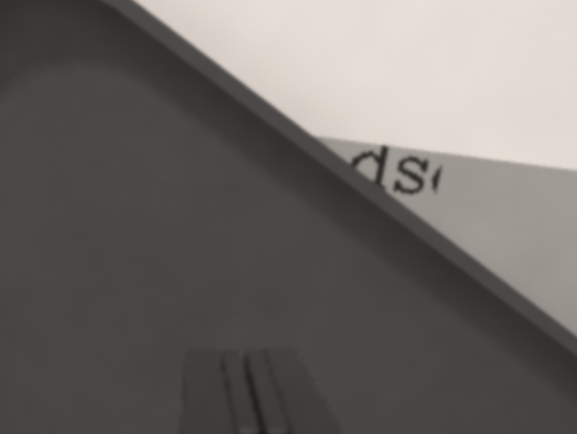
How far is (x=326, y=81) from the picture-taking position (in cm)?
23.0

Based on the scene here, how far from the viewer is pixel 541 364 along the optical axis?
0.835 ft

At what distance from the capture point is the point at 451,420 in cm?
25.4

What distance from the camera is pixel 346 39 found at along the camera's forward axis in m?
0.23

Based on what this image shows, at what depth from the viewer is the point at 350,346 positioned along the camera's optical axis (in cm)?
24.4

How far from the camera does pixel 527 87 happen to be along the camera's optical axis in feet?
0.78

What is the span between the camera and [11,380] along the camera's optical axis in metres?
0.23

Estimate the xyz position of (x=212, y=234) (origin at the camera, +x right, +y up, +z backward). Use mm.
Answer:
(-21, -5, -231)

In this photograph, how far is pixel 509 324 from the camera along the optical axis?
0.820 ft

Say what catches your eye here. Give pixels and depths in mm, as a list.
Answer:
- tray (67, 312): 229 mm
